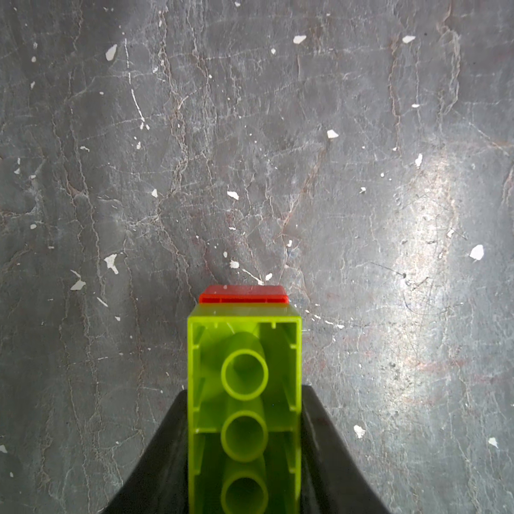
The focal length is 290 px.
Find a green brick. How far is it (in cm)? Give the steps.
Pixel: (244, 338)
Opposite edges: (188, 408), (300, 408)
Span in the image = 300 - 188 = 112 px
Actual span: about 2.9 cm
Distance from the camera = focal length * actual span / span in the image = 290 * 2.9 / 112 = 7.5 cm
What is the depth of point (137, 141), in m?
0.163
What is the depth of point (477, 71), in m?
0.148
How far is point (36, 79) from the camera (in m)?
0.166
